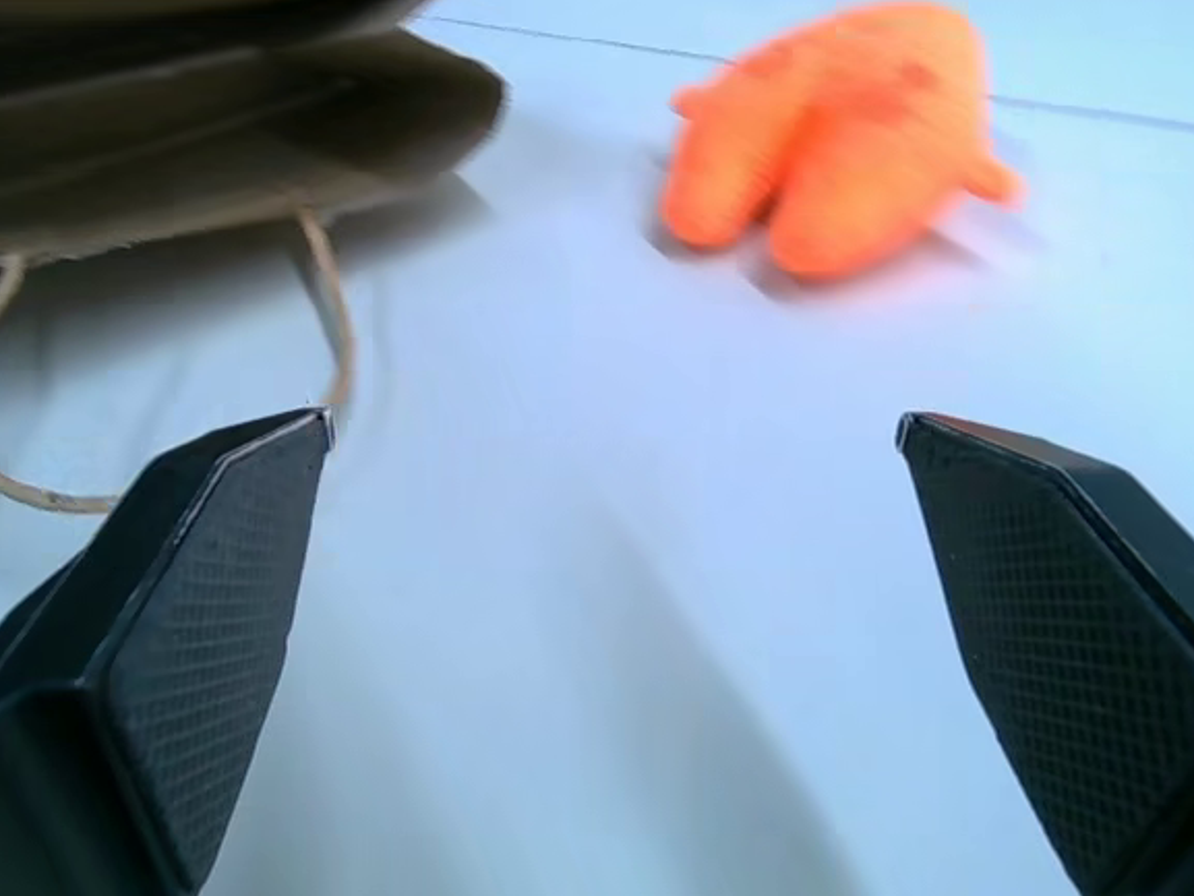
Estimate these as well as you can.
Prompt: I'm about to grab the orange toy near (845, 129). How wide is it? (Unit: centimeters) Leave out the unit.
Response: 9.3

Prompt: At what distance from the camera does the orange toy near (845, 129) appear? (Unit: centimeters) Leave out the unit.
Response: 21.9

